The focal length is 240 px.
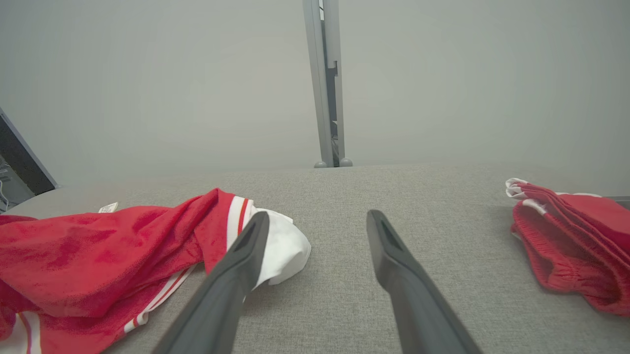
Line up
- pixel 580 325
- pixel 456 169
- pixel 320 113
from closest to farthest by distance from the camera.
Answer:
pixel 580 325 < pixel 456 169 < pixel 320 113

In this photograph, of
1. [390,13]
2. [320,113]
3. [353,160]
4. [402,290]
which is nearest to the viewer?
[402,290]

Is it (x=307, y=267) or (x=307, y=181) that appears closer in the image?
(x=307, y=267)

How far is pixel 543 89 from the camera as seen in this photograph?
1.858 feet

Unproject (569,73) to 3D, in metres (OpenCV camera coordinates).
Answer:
(0.599, -0.291, 0.540)

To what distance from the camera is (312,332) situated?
190 mm

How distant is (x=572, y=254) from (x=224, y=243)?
29.1 centimetres

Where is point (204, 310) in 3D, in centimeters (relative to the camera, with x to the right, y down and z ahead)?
(-2.8, 2.9, 6.2)

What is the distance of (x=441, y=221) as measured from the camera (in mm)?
278

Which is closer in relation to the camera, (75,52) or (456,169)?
(456,169)

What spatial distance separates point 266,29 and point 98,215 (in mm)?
515

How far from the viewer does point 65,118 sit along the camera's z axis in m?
0.71

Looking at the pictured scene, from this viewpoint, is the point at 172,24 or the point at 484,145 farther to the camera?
the point at 484,145

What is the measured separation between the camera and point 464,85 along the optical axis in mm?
584

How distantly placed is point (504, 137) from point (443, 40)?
314 mm

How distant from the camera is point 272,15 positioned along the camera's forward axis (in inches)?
21.28

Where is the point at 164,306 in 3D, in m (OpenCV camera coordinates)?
(-0.139, 0.101, 0.222)

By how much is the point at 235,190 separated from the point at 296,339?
26.2cm

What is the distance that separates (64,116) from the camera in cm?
70.4

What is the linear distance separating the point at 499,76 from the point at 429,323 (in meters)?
0.72

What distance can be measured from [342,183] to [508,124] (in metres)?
0.55

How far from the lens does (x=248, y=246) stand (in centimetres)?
8.5

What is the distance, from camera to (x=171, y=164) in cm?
78.0
